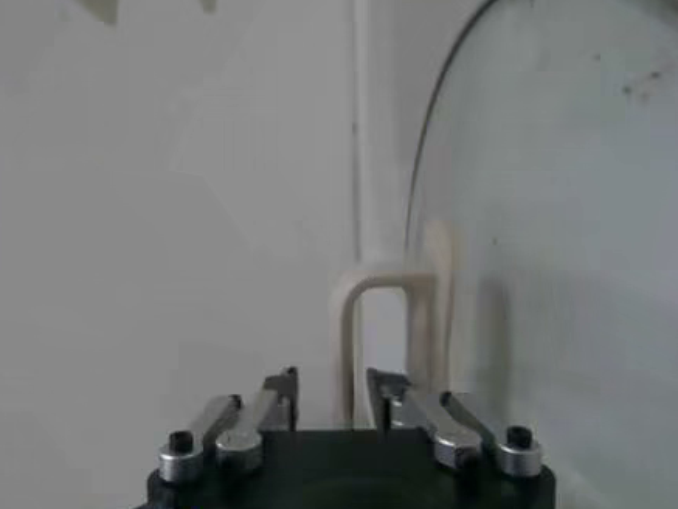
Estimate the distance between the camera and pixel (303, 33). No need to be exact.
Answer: About 564 mm
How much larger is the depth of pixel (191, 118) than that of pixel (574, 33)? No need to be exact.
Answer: About 399 mm
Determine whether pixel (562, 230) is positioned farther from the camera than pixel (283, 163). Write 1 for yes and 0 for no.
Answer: 0
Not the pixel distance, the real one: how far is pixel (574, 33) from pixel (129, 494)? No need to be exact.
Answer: About 661 mm
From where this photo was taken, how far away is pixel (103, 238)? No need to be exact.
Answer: About 566 mm
